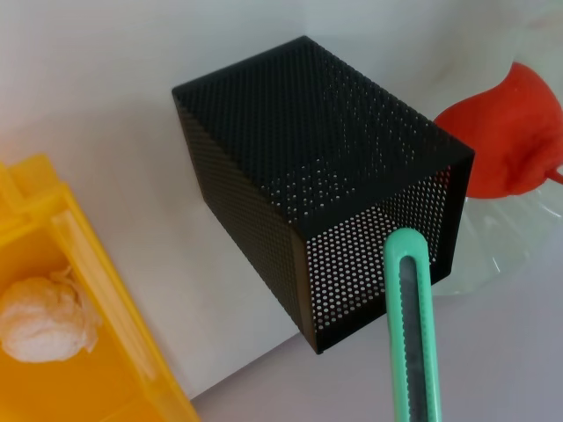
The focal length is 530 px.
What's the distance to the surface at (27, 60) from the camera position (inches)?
7.7 in

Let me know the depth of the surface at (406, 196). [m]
0.236 m

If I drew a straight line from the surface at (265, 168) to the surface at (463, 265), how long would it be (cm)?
26.3 cm

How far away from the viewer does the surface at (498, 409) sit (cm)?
36.5 cm

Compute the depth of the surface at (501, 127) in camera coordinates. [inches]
12.3 in

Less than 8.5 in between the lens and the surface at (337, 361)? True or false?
false

